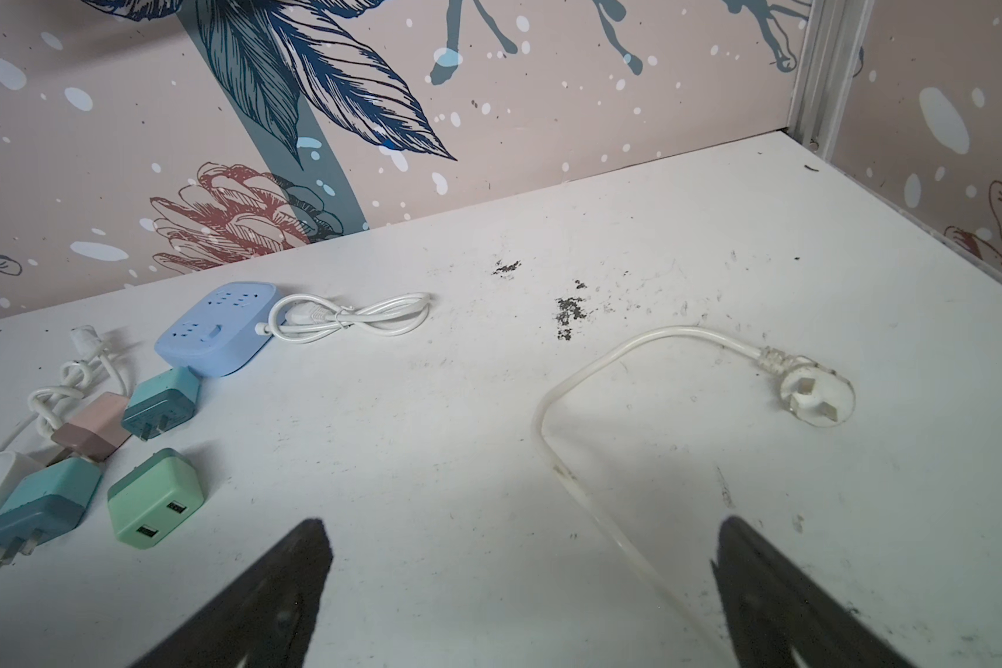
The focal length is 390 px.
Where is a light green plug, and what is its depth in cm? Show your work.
Location: (156, 496)
Edge pixels: (131, 471), (174, 528)
Apparent size = √((174 - 131)² + (528 - 471)²) = 71 px
Actual size ≈ 4.8 cm
Distance from the camera = focal length × actual size / apparent size = 390 × 4.8 / 71 = 26.4 cm
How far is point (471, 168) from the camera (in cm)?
50.4
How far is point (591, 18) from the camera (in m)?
0.42
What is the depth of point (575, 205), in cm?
44.3
